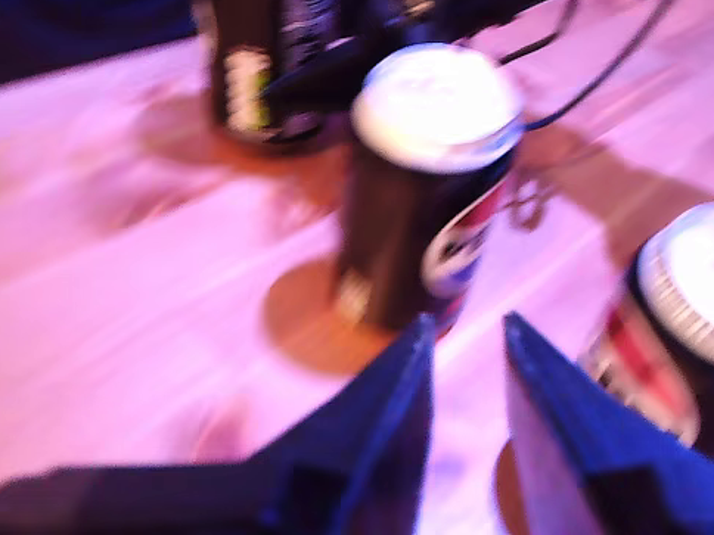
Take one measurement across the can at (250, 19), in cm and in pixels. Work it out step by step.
Real size ≈ 6.8 cm
Endpoints: (195, 19), (337, 19)
Apparent size = 337 − 195 = 142 px
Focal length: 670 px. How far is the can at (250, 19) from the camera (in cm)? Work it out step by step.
Depth = focal length × real size ÷ apparent size = 670 × 6.8 ÷ 142 = 32.1 cm
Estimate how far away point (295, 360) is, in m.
0.28
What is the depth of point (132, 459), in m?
0.24
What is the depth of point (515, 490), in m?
0.26
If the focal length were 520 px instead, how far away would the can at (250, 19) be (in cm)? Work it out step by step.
Depth = focal length × real size ÷ apparent size = 520 × 6.8 ÷ 142 = 24.9 cm
